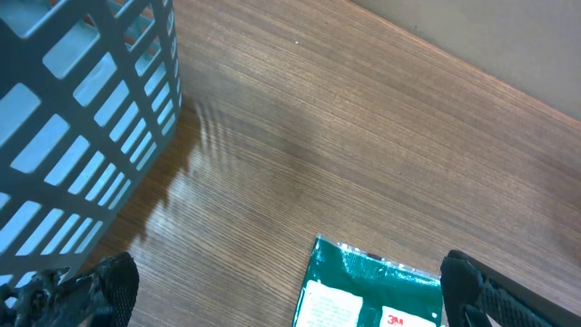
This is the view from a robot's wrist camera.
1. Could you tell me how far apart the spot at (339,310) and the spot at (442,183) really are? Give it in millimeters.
187
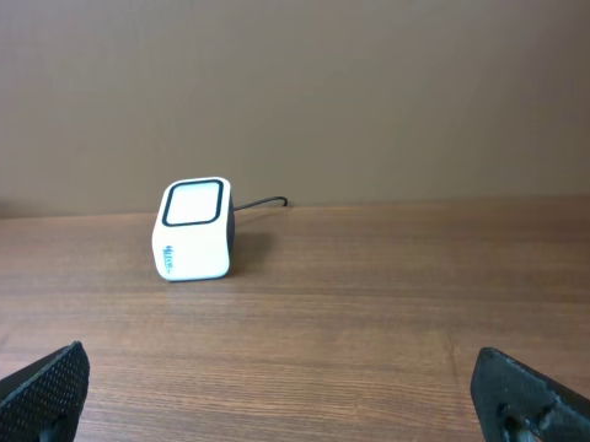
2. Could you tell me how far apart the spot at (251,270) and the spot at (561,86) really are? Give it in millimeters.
455
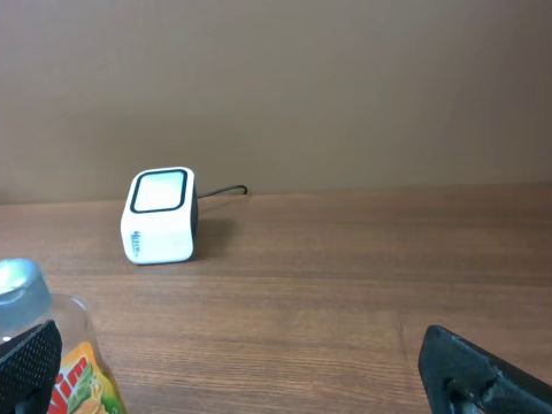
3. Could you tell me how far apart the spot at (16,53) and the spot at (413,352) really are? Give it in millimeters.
688
